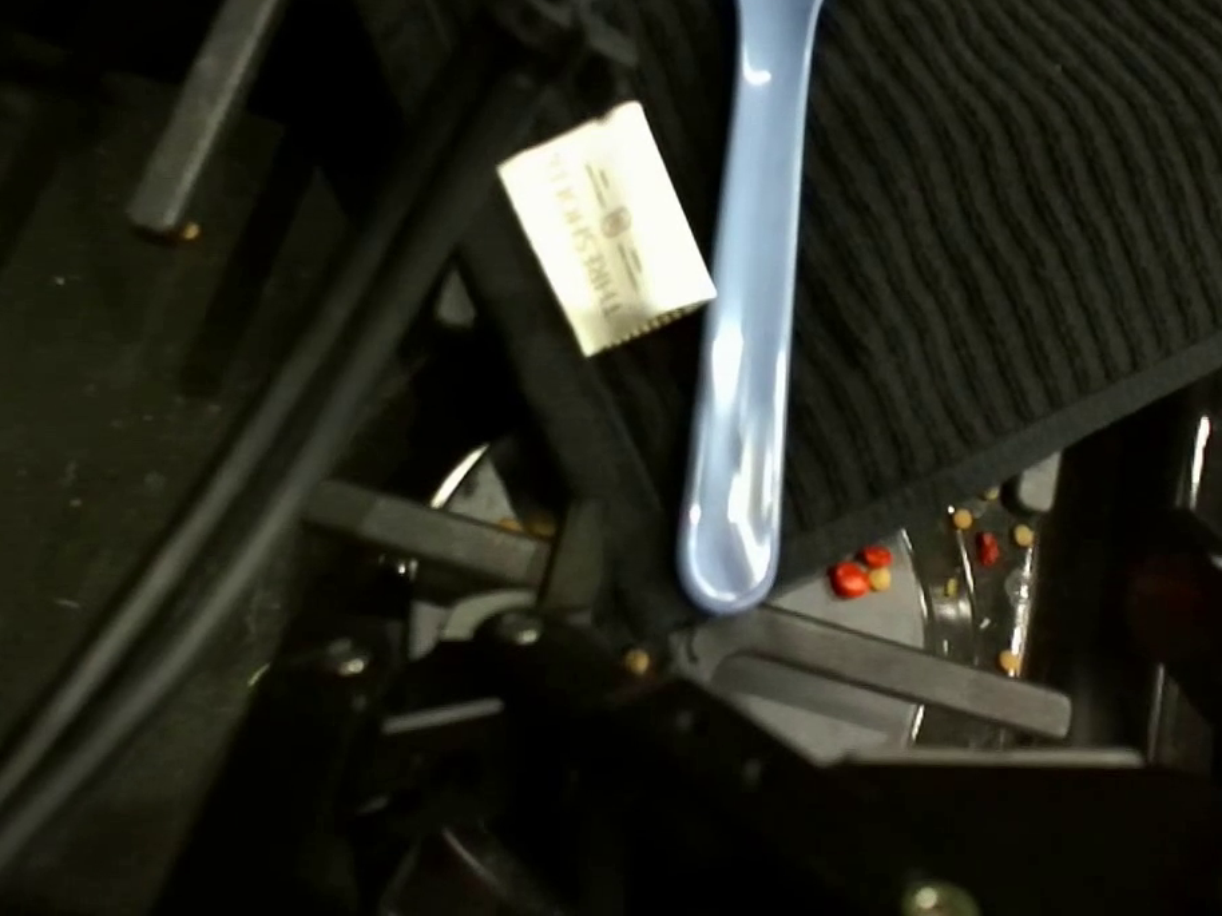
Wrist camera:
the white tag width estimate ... 3 cm
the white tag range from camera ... 18 cm
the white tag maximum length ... 4 cm
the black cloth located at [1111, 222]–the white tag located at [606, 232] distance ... 11 cm
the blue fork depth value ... 18 cm
